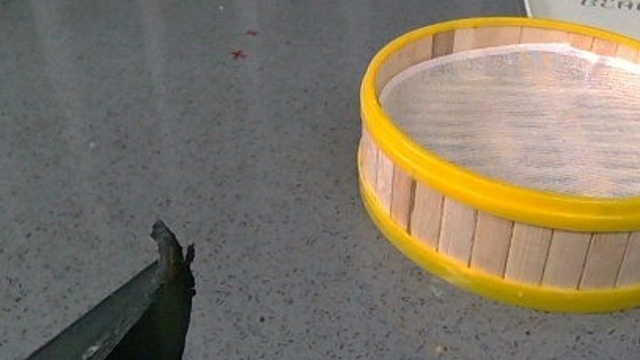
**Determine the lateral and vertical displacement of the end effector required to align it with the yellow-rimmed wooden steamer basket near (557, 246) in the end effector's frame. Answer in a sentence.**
It's 6.6 centimetres right and 11.1 centimetres down in the gripper's frame.

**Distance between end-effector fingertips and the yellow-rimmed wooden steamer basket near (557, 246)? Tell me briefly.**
Something like 19.2 centimetres.

